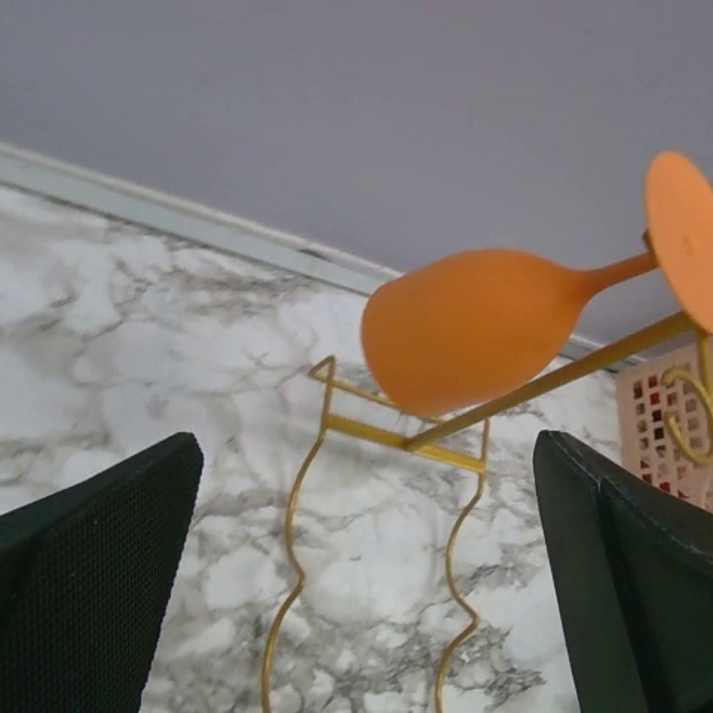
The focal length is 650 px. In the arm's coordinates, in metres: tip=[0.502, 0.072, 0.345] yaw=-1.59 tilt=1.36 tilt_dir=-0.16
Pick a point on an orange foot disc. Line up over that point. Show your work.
Orange foot disc: at (689, 229)
Going straight down, the gripper lands at: (87, 587)
Gap right in the image ≈ 0.136 m
Gap up in the image ≈ 0.110 m
Image right, in the arm's axes = (cos(yaw), sin(yaw)) = (cos(-1.59), sin(-1.59)) = (-0.019, -1.000)
Image up, in the arm's axes = (-sin(yaw), cos(yaw)) = (1.000, -0.019)
Move = gap right · image right + gap up · image up = 0.136 · (-0.019, -1.000) + 0.110 · (1.000, -0.019) = (0.107, -0.138) m
Goal = tip + move = (0.502, 0.072) + (0.107, -0.138) = (0.609, -0.066) m
Length of the move = √(0.107² + (-0.138)²) = 0.175 m
Already lined up (within 0.02 m)? 0.175 ≥ 0.02, so no
